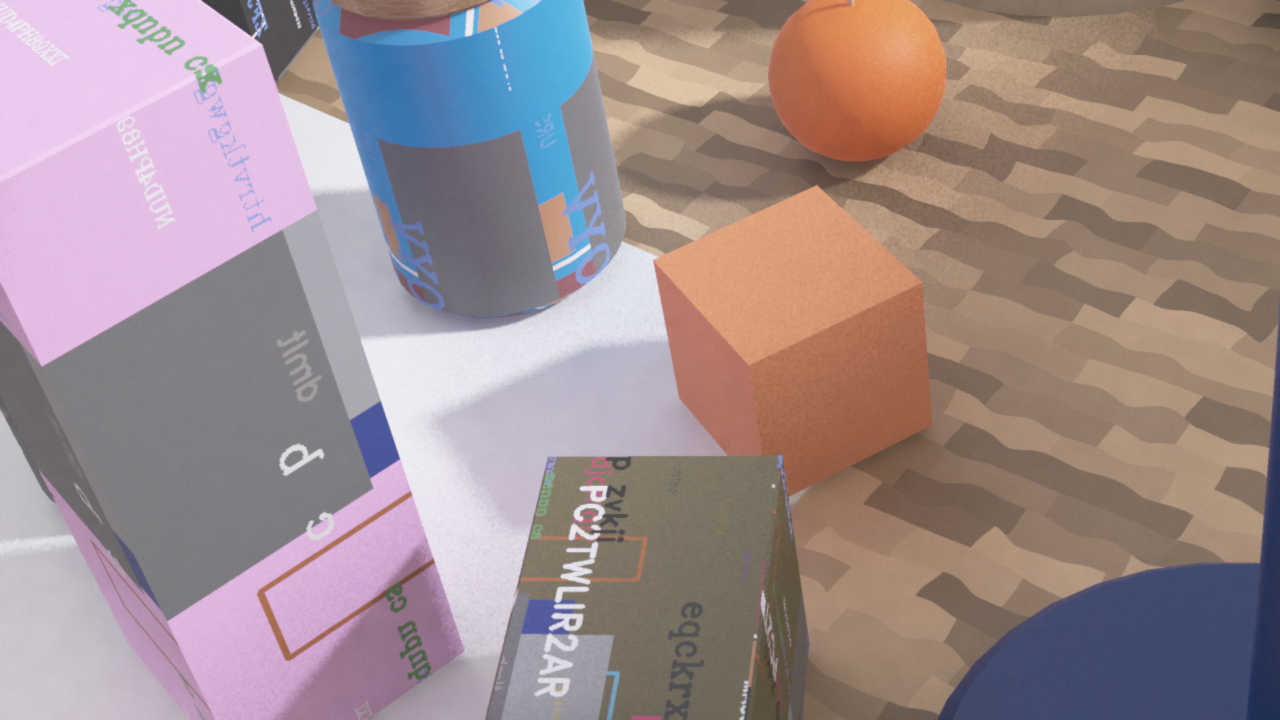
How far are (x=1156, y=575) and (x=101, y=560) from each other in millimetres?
269

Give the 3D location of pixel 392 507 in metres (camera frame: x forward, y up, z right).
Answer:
(0.481, -0.037, -0.062)

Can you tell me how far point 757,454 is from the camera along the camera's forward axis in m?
0.54

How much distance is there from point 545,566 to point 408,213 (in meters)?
0.19

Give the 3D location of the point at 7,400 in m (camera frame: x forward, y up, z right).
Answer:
(0.474, -0.010, -0.156)

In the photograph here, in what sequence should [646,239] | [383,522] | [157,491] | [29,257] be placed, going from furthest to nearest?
[646,239], [383,522], [157,491], [29,257]

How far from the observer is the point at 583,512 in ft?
1.50

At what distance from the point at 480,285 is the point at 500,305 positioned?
0.01 metres

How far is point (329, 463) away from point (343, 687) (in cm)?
7.3

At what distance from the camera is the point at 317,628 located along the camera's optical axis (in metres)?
0.48

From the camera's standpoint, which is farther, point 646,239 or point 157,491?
point 646,239

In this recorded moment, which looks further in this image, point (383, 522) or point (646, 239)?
point (646, 239)

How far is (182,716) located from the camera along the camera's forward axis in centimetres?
52.5

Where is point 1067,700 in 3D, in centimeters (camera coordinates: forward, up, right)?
(46.5, -8.2, 10.3)

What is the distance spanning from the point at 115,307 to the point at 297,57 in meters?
0.38

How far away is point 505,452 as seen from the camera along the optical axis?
582 millimetres

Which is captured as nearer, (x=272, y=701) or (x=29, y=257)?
(x=29, y=257)

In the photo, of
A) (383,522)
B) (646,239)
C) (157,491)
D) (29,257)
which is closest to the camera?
(29,257)

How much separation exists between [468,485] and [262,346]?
15.2 cm

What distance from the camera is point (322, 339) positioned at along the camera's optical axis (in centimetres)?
44.1

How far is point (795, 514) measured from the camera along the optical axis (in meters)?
0.55

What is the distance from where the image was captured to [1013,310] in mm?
596

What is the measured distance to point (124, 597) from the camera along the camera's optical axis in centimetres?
49.4
